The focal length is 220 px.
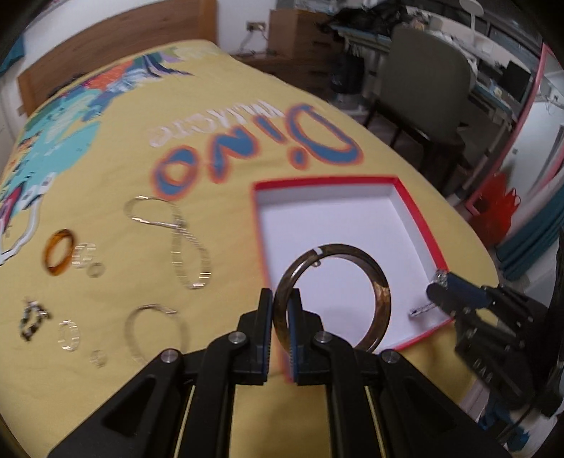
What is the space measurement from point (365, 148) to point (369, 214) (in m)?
0.179

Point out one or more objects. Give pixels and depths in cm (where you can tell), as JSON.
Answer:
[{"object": "thin hoop", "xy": [154, 332]}, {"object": "amber bangle", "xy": [58, 257]}, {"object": "red-rimmed open box", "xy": [419, 225], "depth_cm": 24.5}, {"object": "dark tortoiseshell bangle", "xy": [381, 282]}]

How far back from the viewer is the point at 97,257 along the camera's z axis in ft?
0.677

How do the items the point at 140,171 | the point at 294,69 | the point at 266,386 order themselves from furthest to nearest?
the point at 294,69
the point at 140,171
the point at 266,386

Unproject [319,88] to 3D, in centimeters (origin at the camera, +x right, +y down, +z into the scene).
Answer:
(30.8, -116.3, 152.9)

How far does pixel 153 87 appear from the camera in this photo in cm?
57.7

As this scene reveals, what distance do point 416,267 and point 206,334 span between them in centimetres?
25.7

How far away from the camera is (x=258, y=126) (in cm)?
37.7

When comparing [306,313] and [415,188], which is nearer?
[306,313]

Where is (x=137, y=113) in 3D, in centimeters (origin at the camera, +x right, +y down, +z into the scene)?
(-38.3, -31.3, 43.6)

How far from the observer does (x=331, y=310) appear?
209 millimetres

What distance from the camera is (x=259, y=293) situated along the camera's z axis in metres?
0.213

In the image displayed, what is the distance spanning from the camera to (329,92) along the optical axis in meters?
1.589

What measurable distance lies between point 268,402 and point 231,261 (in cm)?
15.0

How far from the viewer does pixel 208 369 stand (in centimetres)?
5.8

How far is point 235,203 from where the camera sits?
0.901 ft

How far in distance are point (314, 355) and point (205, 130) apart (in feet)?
1.329

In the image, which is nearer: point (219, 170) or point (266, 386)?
point (266, 386)
